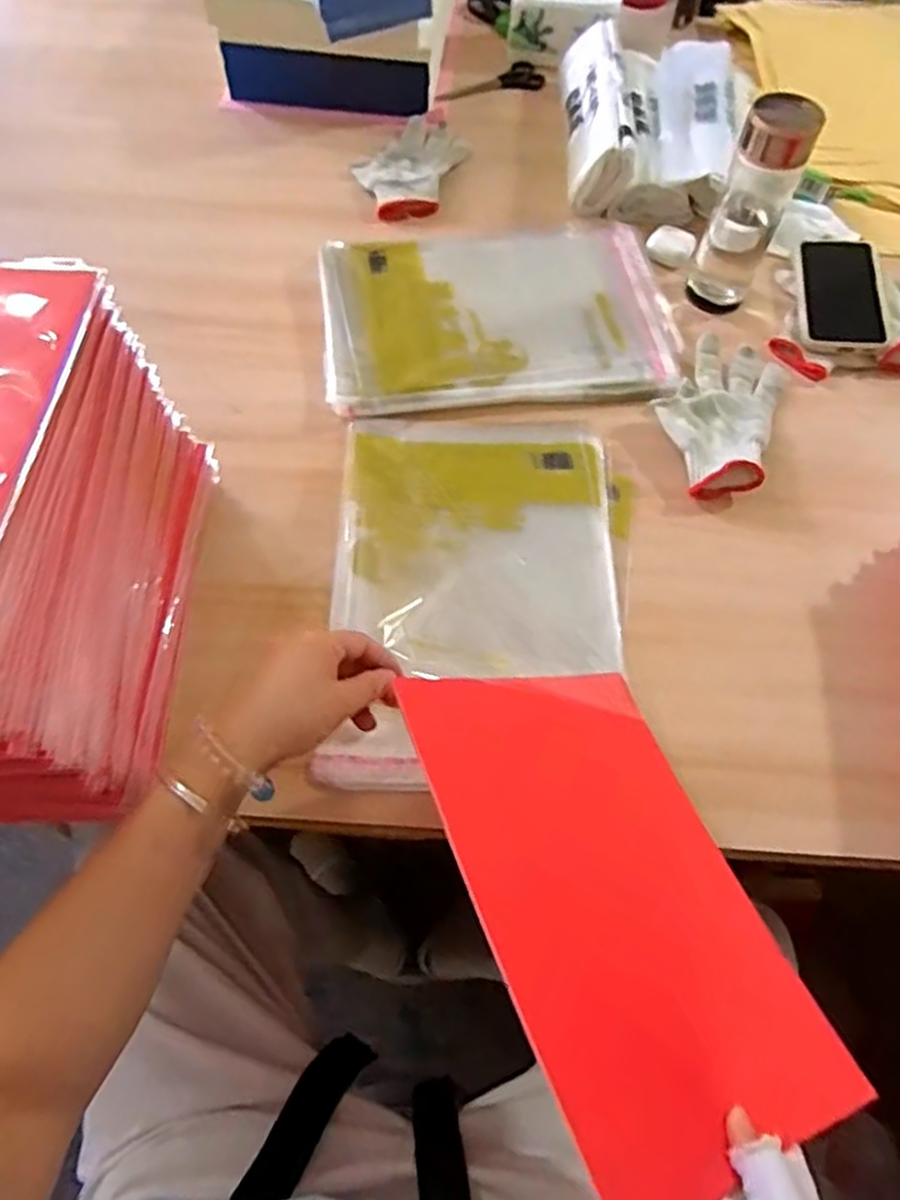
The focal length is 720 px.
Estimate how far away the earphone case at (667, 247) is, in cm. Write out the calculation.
Opposite edges: (649, 235), (691, 256)
Physical size ≈ 5.3 cm
Size in pixels = √((691 − 649)² + (256 − 235)²) = 47 px
Distance from the camera = focal length × physical size / size in pixels = 720 × 5.3 / 47 = 81.2 cm
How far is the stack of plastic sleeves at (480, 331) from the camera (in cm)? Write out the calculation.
Opposite edges: (325, 331), (669, 309)
Physical size ≈ 35.9 cm
Size in pixels = √((669 − 325)² + (331 − 309)²) = 345 px
Distance from the camera = focal length × physical size / size in pixels = 720 × 35.9 / 345 = 74.9 cm
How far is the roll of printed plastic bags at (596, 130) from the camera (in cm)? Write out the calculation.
Opposite edges: (591, 25), (605, 215)
Physical size ≈ 23.1 cm
Size in pixels = √((605 − 591)² + (215 − 25)²) = 191 px
Distance from the camera = focal length × physical size / size in pixels = 720 × 23.1 / 191 = 87.1 cm
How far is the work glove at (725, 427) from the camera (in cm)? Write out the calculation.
Opposite edges: (710, 334), (710, 499)
Physical size ≈ 15.7 cm
Size in pixels = 499 − 334 = 165 px
Distance from the camera = focal length × physical size / size in pixels = 720 × 15.7 / 165 = 68.5 cm
